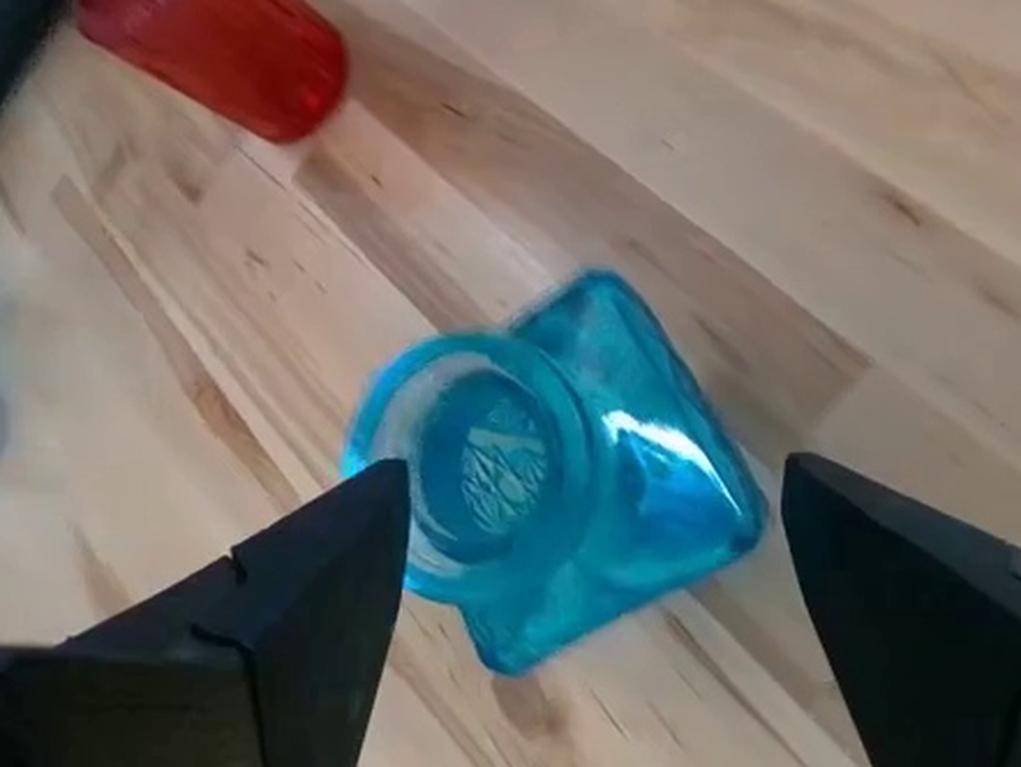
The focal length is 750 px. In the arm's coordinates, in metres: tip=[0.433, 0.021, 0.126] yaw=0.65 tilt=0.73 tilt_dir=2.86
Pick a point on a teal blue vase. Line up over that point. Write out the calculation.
Teal blue vase: at (548, 474)
Where the gripper would land: (687, 493)
Error right in the image ≈ -0.017 m
Error up in the image ≈ 0.003 m
Image right, in the arm's axes = (cos(yaw), sin(yaw)) = (cos(0.65), sin(0.65)) = (0.796, 0.605)
Image up, in the arm's axes = (-sin(yaw), cos(yaw)) = (-0.605, 0.796)
Move = error right × image right + error up × image up = -0.017 × (0.796, 0.605) + 0.003 × (-0.605, 0.796) = (-0.015, -0.008) m
Goal = tip + move = (0.433, 0.021) + (-0.015, -0.008) = (0.418, 0.013) m
Length of the move = √((-0.015)² + (-0.008)²) = 0.017 m
Lined up before moving (within 0.02 m)? 0.017 < 0.02, so yes
